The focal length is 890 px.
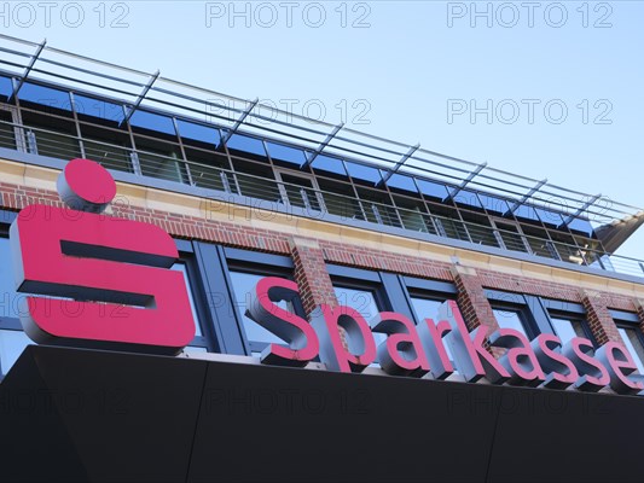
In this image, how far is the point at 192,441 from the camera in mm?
10425

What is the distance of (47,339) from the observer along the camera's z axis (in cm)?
951

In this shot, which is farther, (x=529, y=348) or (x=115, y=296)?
(x=529, y=348)

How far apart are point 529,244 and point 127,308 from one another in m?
16.5

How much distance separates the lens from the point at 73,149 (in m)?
17.9

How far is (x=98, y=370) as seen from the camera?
31.3 ft

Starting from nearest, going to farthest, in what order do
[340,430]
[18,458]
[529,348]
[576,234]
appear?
[18,458] < [340,430] < [529,348] < [576,234]

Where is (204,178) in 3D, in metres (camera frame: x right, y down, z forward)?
(-2.54, -1.37, 19.16)

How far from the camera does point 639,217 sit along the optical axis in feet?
85.2

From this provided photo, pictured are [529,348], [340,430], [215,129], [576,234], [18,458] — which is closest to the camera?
[18,458]

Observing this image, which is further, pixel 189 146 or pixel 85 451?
pixel 189 146

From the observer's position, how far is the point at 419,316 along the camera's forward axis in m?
17.2

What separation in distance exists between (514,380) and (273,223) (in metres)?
5.26

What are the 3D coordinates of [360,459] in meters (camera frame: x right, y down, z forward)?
(0.52, 2.95, 11.98)

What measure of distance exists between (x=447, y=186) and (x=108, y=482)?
15705 mm

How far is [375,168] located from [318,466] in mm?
12417

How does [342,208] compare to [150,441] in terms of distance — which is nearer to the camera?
[150,441]

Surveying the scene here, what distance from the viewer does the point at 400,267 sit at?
57.1ft

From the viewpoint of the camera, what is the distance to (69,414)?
947cm

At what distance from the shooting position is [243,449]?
35.6 ft

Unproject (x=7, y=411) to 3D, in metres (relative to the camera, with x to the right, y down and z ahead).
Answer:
(-3.22, 1.74, 9.07)

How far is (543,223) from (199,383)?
55.1 ft

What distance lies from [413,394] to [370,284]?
16.2 feet
